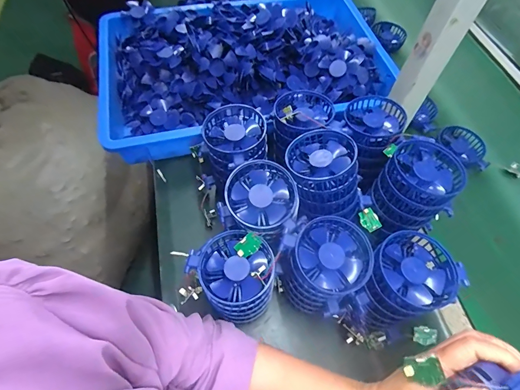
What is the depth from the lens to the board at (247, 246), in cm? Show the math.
Opposite edges: (238, 255), (259, 236)
Physical size across the view ≈ 3.5 cm
Size in the image = √((259 − 238)² + (255 − 236)²) = 28 px
Focal length ≈ 320 px
Distance = focal length × physical size ÷ size in the image = 320 × 3.5 ÷ 28 = 40.0 cm
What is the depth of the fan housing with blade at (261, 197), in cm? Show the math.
Opposite edges: (224, 197), (298, 197)
Physical size across the view ≈ 9.6 cm
Size in the image = 298 − 224 = 74 px
Distance = focal length × physical size ÷ size in the image = 320 × 9.6 ÷ 74 = 41.5 cm
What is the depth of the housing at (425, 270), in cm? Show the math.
Opposite edges: (386, 311), (465, 271)
Physical size across the view ≈ 10.3 cm
Size in the image = √((465 − 386)² + (311 − 271)²) = 89 px
Distance = focal length × physical size ÷ size in the image = 320 × 10.3 ÷ 89 = 37.0 cm
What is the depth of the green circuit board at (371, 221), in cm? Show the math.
Opposite edges: (363, 209), (375, 231)
Physical size across the view ≈ 3.5 cm
Size in the image = √((375 − 363)² + (231 − 209)²) = 25 px
Distance = focal length × physical size ÷ size in the image = 320 × 3.5 ÷ 25 = 44.8 cm
